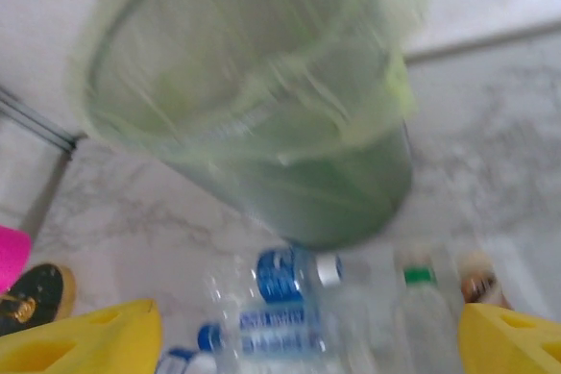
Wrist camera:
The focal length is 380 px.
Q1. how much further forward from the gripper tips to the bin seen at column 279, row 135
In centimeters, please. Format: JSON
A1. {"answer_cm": 14.6}

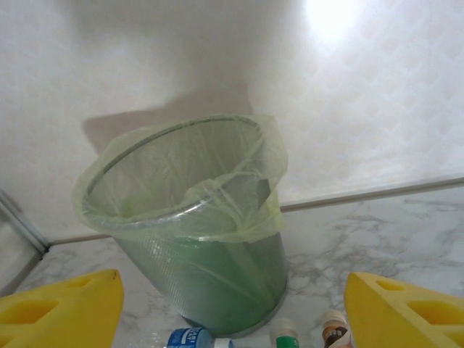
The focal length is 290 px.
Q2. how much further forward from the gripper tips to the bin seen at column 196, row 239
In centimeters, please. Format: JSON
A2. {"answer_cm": 18.5}

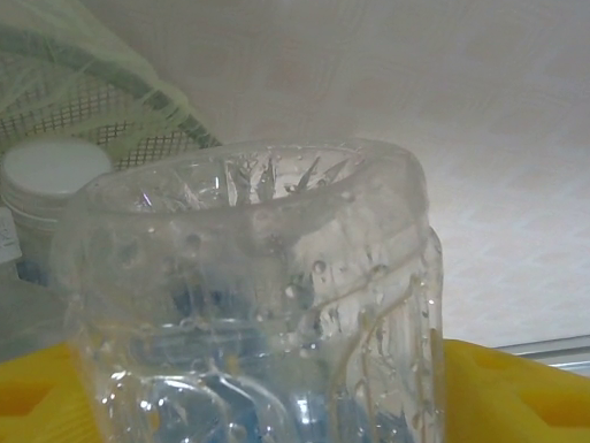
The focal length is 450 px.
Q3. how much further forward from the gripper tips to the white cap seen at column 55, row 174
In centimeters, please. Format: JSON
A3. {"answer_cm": 7.8}

